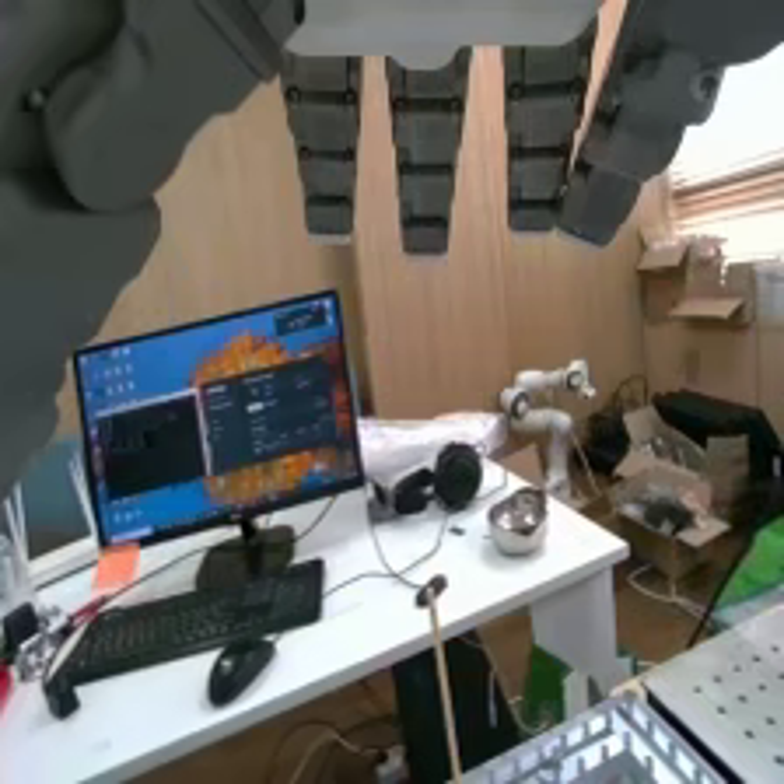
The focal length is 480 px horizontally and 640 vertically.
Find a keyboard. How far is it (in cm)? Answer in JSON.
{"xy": [117, 642], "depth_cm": 83.1}
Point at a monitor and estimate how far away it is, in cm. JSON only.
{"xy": [236, 418], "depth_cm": 100.5}
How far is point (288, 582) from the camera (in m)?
0.89
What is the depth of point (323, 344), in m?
1.03
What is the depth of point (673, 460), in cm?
241.5
